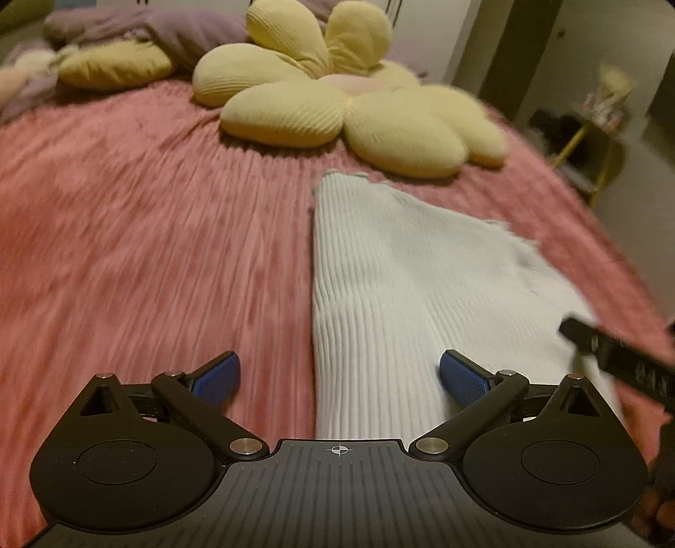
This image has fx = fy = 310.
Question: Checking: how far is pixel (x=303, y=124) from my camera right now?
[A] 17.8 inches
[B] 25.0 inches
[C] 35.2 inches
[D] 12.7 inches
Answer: D

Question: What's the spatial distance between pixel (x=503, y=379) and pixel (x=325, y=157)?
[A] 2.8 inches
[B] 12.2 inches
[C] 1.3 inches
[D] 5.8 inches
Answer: B

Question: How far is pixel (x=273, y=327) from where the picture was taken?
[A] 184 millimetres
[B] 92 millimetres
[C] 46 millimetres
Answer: A

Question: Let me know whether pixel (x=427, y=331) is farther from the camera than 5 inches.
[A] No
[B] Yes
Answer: B

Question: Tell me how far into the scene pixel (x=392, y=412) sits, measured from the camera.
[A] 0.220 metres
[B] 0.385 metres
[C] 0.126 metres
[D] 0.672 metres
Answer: C

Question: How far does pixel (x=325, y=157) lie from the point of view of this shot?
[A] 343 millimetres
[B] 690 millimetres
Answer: A

